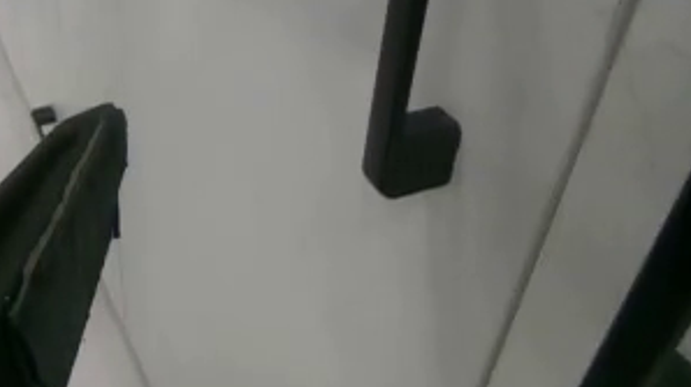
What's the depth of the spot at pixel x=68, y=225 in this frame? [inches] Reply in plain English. The estimated depth of the spot at pixel x=68, y=225 from the camera is 3.7 in.
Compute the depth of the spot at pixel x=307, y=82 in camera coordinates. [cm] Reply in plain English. From the lens, the spot at pixel x=307, y=82 is about 26.3 cm away.
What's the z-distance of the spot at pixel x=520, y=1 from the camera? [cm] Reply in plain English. The depth of the spot at pixel x=520, y=1 is 16.5 cm.
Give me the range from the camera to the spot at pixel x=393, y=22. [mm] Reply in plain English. The camera sees the spot at pixel x=393, y=22 at a depth of 169 mm.
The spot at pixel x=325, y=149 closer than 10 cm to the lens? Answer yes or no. no
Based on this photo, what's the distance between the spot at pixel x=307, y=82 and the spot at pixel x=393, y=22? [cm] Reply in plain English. The vector from the spot at pixel x=307, y=82 to the spot at pixel x=393, y=22 has a length of 9.7 cm.
